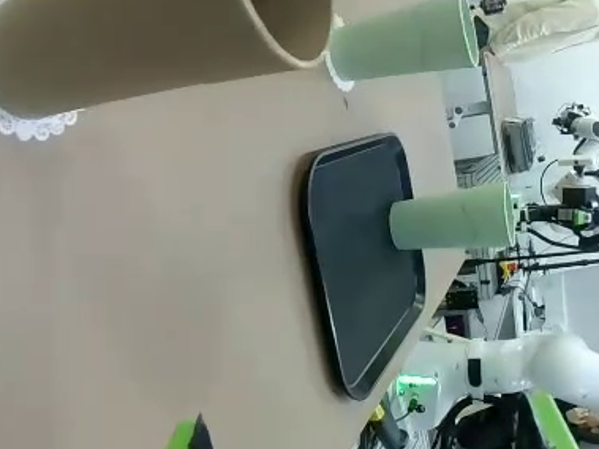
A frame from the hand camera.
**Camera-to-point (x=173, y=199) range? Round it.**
approx. 15 inches

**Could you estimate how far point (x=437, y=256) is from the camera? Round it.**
approx. 38 inches

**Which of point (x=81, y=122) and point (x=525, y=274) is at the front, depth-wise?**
point (x=81, y=122)

